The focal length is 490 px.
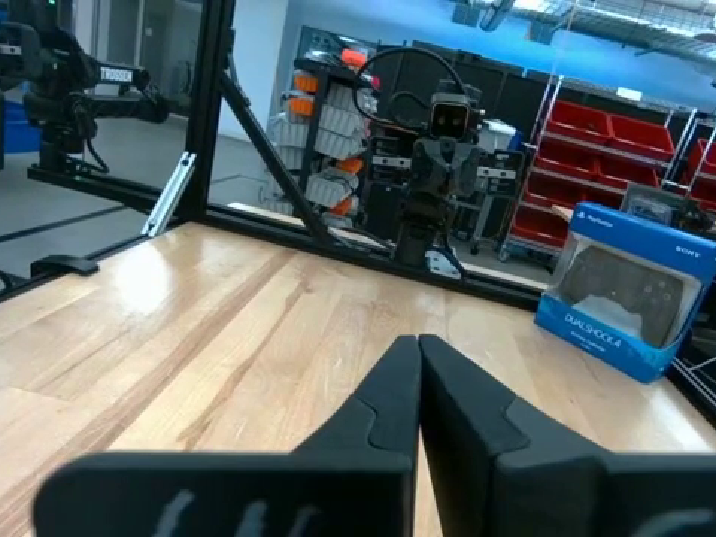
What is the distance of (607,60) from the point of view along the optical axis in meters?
4.75

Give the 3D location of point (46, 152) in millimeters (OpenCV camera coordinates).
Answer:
(-499, -185, 769)

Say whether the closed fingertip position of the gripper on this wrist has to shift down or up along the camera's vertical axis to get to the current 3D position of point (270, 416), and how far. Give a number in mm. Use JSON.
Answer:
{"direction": "down", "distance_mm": 96}

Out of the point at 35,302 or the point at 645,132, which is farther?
the point at 645,132

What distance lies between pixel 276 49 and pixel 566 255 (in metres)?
4.83

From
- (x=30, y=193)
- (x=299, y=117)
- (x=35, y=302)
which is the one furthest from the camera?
(x=30, y=193)

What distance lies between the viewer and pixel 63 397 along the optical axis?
0.34m

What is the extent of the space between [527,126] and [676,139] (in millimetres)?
1326

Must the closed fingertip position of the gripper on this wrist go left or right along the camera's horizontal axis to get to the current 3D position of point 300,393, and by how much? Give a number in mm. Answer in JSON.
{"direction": "left", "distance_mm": 61}

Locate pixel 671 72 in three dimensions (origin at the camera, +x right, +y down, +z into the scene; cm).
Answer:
(312.0, -194.6, 466.3)

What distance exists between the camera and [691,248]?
0.54 m

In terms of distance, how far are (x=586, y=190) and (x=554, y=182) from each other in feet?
0.92

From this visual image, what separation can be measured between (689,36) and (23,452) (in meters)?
5.89

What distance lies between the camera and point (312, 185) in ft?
9.27

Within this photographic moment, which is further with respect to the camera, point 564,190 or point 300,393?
point 564,190

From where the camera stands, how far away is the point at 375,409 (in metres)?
0.07

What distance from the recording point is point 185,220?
766 mm

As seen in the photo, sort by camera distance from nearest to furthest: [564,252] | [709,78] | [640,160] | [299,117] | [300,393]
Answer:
1. [300,393]
2. [564,252]
3. [299,117]
4. [640,160]
5. [709,78]

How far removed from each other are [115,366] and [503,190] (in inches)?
18.15

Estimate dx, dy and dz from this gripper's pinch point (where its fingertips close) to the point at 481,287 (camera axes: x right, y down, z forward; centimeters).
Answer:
(18.1, 1.1, 63.8)

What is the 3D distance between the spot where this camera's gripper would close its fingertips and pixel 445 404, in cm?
3.2

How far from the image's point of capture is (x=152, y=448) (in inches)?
12.25

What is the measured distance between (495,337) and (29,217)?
309.5 cm

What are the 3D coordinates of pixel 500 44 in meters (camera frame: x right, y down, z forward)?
(1.451, -2.281, 4.825)

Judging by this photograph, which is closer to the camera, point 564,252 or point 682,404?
point 682,404

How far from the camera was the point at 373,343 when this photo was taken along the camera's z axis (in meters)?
0.52

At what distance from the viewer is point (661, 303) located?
578mm
